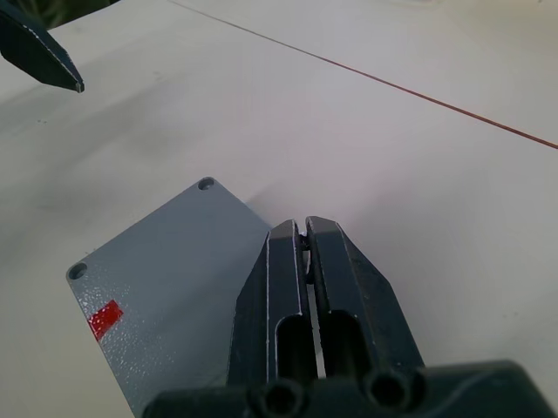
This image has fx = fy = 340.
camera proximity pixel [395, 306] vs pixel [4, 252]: pixel [395, 306]
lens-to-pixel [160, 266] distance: 12.1 centimetres
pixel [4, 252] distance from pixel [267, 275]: 21.0 centimetres
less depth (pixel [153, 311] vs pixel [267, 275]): pixel [267, 275]
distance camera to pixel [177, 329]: 10.5 centimetres
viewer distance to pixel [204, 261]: 12.0 centimetres
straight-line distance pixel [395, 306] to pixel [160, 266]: 8.5 centimetres
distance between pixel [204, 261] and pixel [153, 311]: 2.3 centimetres
